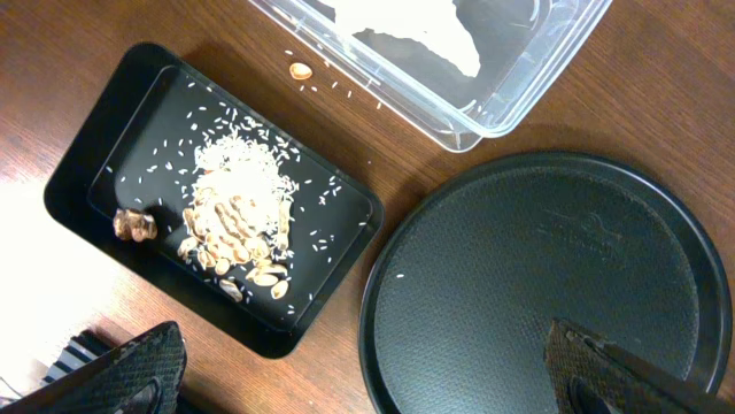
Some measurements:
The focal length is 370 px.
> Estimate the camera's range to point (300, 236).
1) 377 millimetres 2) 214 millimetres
1) 377 millimetres
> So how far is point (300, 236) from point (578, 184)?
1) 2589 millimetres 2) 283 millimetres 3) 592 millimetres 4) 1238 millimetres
2) 283 millimetres
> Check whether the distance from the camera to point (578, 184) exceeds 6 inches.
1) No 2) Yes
2) Yes
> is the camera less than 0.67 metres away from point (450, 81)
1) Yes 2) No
1) Yes
